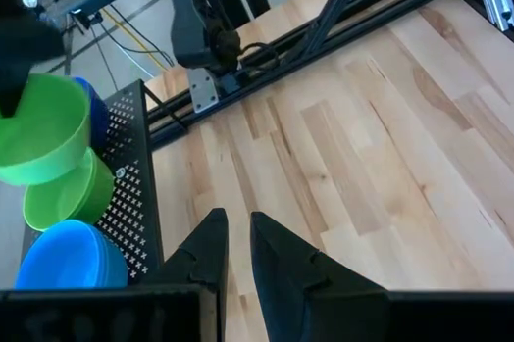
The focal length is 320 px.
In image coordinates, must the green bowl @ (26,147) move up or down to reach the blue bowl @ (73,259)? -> down
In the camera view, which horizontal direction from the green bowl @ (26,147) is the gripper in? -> right
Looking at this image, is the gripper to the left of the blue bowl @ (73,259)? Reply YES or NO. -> NO
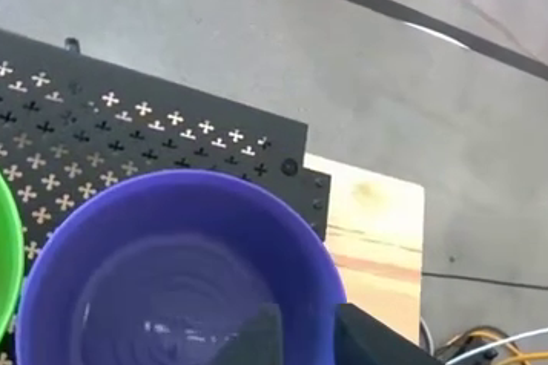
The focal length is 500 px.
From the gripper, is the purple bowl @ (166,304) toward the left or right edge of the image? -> left
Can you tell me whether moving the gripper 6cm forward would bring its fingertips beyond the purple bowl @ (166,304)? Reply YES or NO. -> NO
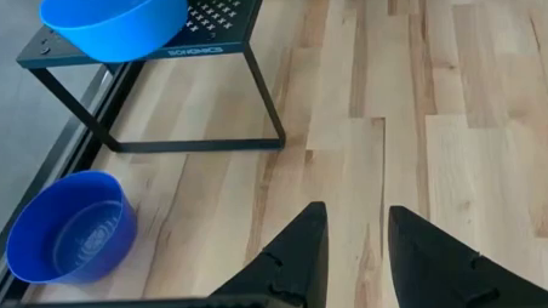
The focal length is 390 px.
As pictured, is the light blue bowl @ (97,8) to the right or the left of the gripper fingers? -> left
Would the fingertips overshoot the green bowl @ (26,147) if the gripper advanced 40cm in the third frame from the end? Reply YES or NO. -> YES
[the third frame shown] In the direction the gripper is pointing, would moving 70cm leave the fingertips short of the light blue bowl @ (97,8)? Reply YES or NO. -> NO
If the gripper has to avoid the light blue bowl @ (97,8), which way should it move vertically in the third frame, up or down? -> down
